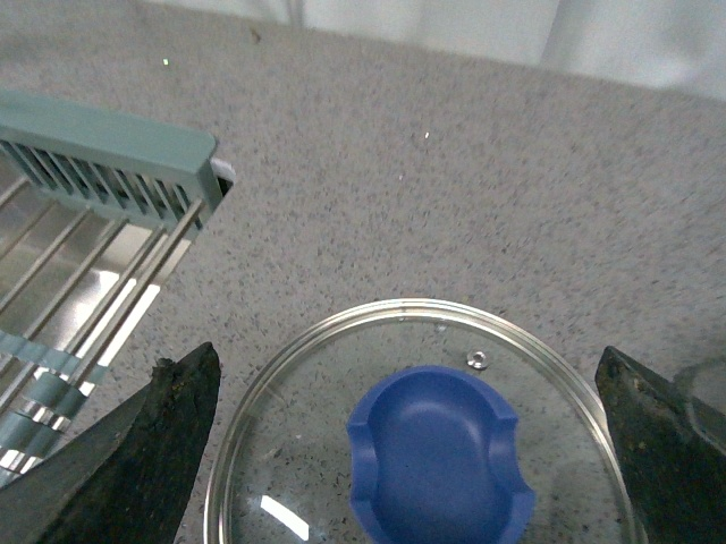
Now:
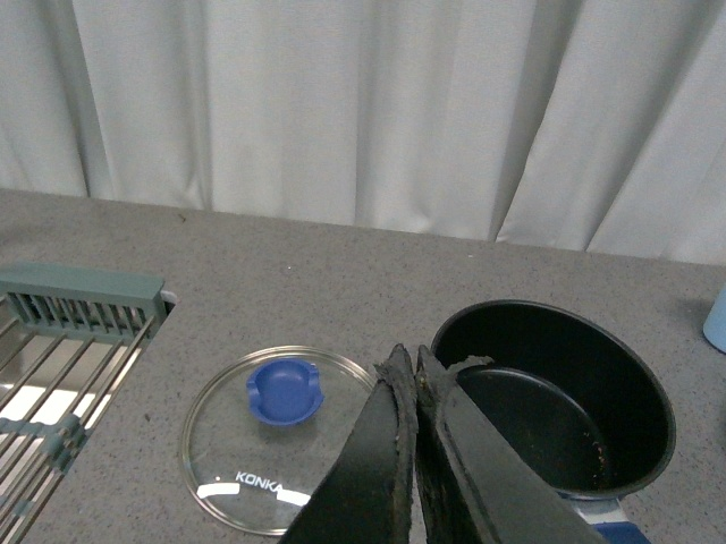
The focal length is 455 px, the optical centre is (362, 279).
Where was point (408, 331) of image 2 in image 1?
[657, 290]
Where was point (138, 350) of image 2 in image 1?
[183, 248]
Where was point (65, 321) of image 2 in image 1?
[87, 189]
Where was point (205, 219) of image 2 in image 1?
[291, 39]
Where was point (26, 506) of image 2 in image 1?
out of view
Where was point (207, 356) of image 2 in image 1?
[275, 295]
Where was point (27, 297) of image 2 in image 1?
[26, 149]
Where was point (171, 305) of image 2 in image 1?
[228, 185]
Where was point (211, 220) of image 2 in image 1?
[300, 41]
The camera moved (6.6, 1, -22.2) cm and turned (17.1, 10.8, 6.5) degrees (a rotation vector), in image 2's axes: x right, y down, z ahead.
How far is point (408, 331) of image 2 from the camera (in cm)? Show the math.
Match in image 1: (657, 290)
Lens distortion: small
With the camera's turn undone = (657, 290) rotated by (-17.1, -10.8, -6.5) degrees = (563, 395)
Disparity in x = 563 - 408 = 155 px
Pixels from centre = 563 - 362 = 201 px
Depth = (focal length * move right - pixels from centre * move ahead) / disparity = (455 * 6.6 - 201 * (-22.2)) / 155 = (3003 - (-4462.2)) / 155 = 7465.2 / 155 = 48.2 cm
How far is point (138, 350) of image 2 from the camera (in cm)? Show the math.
Match in image 1: (183, 248)
Lens distortion: small
With the camera's turn undone = (183, 248) rotated by (-17.1, -10.8, -6.5) degrees = (71, 419)
Disparity in y = 419 - 350 = 69 px
Pixels from centre = 419 - 279 = 140 px
Depth = (focal length * move down - pixels from centre * move ahead) / disparity = (455 * 1 - 140 * (-22.2)) / 69 = (455 - (-3108)) / 69 = 3563 / 69 = 51.6 cm
